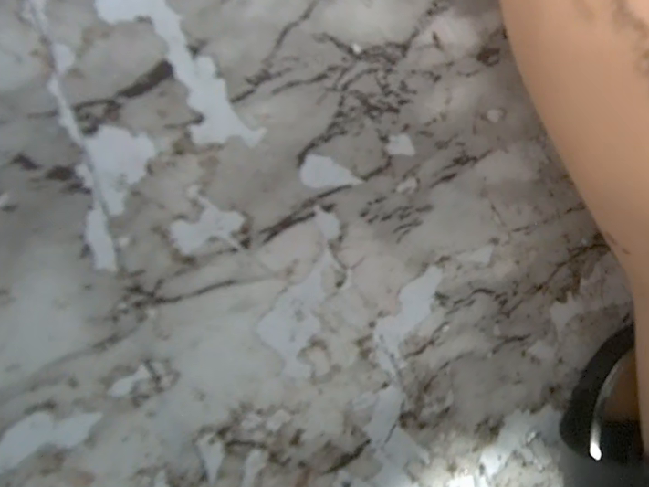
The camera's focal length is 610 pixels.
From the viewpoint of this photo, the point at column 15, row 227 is 10.4cm away.
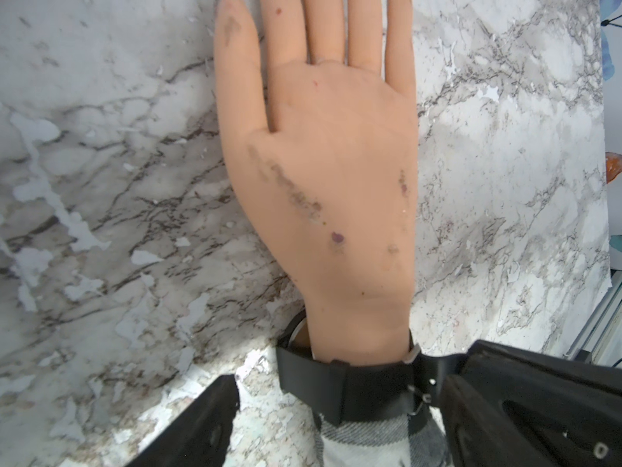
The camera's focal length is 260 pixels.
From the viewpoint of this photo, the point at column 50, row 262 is 9.8cm away.
